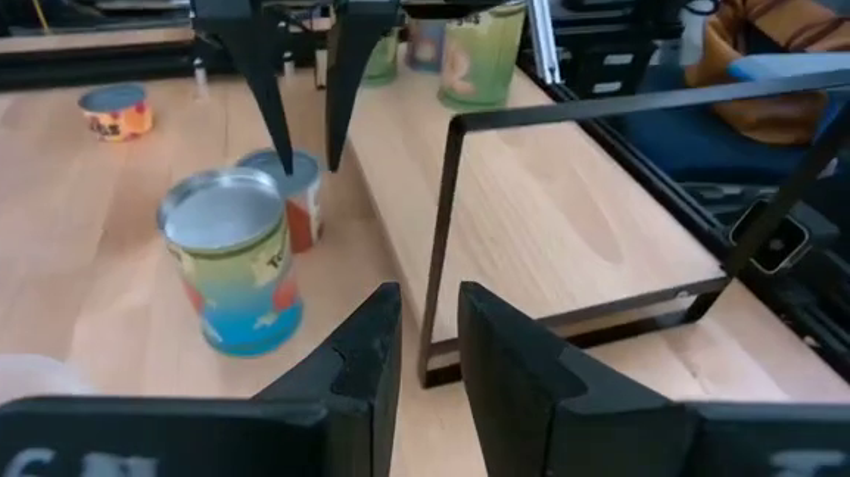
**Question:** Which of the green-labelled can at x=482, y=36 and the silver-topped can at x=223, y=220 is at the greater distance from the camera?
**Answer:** green-labelled can

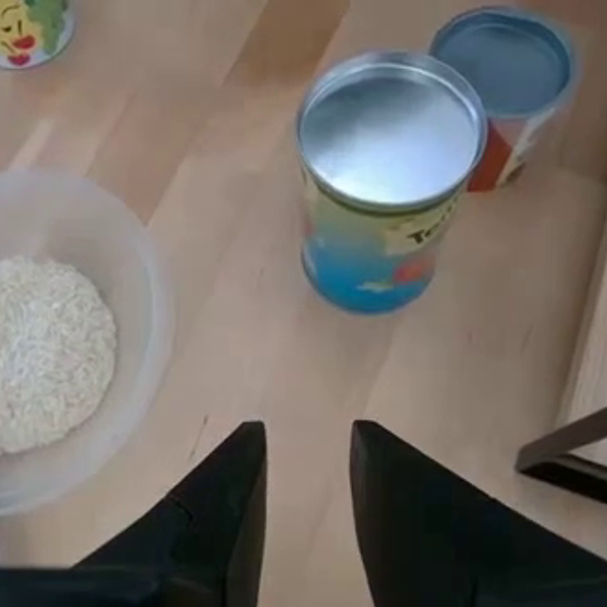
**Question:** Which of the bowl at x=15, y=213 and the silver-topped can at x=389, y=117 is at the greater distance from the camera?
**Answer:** bowl

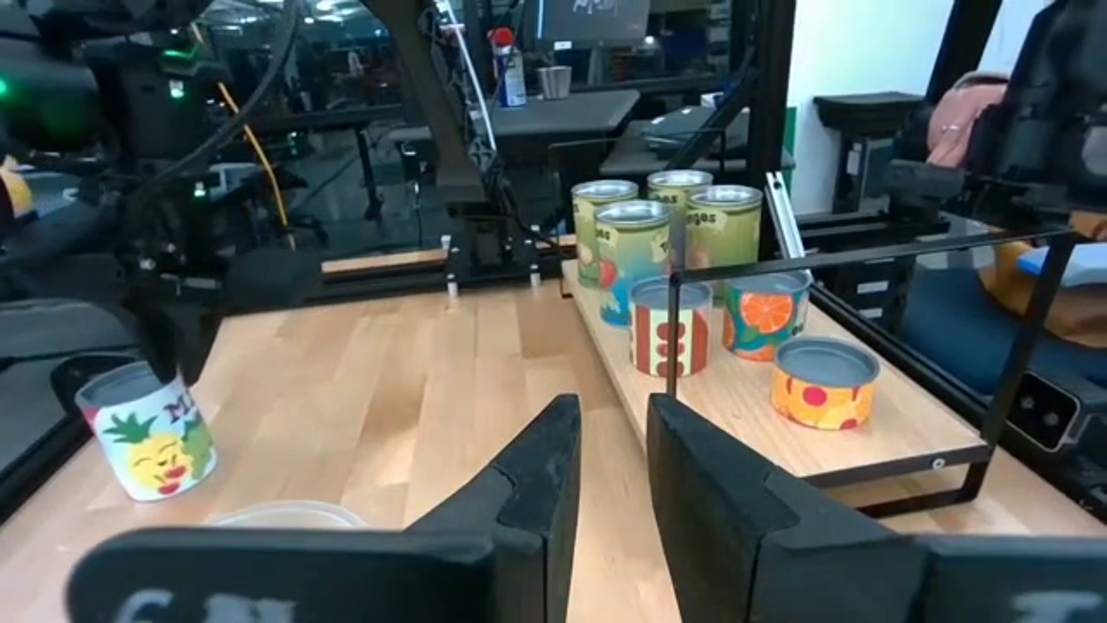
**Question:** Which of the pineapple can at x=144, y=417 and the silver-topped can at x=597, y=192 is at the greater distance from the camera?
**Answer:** silver-topped can

